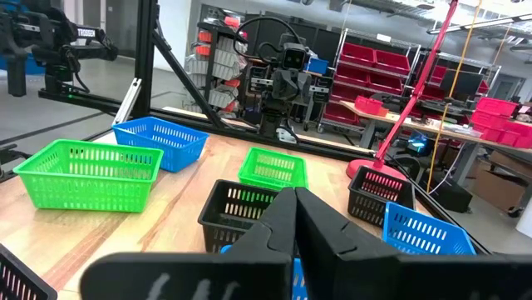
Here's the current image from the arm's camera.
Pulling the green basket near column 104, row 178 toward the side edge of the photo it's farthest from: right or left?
Right
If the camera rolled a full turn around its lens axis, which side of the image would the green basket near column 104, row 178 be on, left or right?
Left
